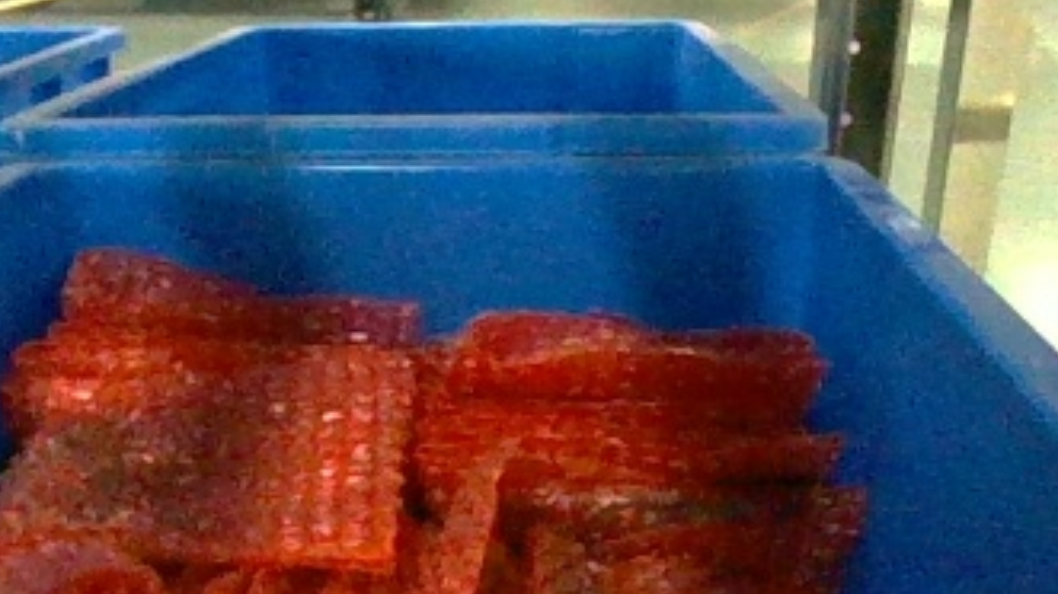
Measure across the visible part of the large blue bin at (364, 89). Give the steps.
Real span: about 34.4 cm
Endpoints: (87, 89), (787, 89)
Span in pixels = 787 - 87 = 700 px
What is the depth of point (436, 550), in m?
0.38
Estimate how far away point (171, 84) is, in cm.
72.3
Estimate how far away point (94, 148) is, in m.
0.52
